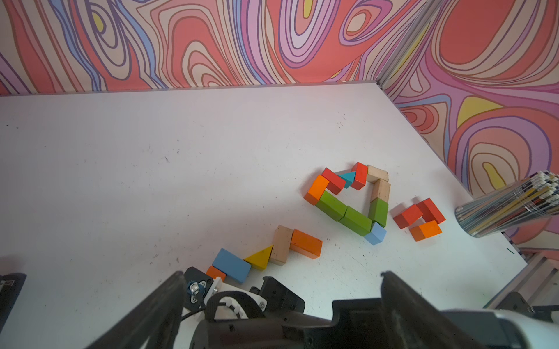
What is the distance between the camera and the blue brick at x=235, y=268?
12.6in

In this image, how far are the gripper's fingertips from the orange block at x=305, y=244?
11.3in

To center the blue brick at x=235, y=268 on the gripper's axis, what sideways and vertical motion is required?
left: 2.9in, down: 7.5in

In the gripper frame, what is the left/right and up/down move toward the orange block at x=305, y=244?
right: 1.9in, down: 7.6in

